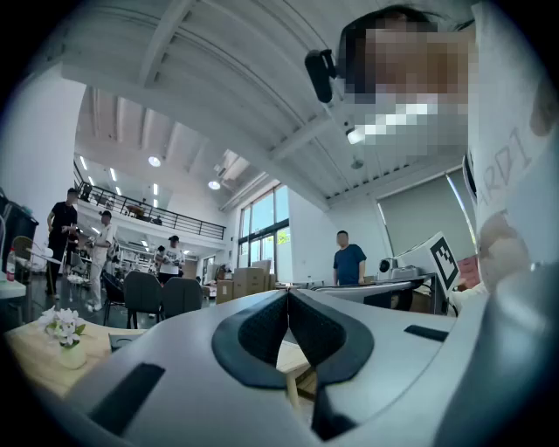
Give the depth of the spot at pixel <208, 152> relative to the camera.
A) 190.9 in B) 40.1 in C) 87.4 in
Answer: A
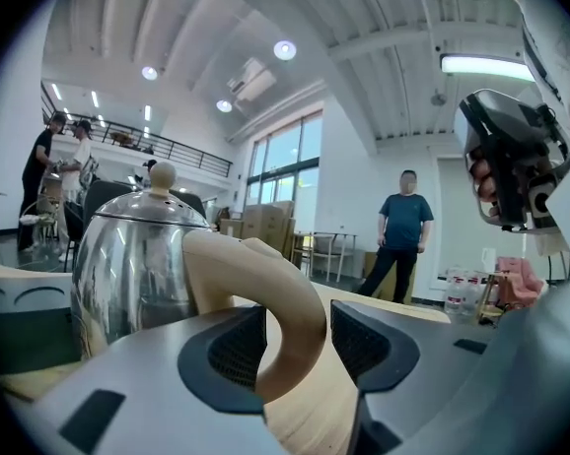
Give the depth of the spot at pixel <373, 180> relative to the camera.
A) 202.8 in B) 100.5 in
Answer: B
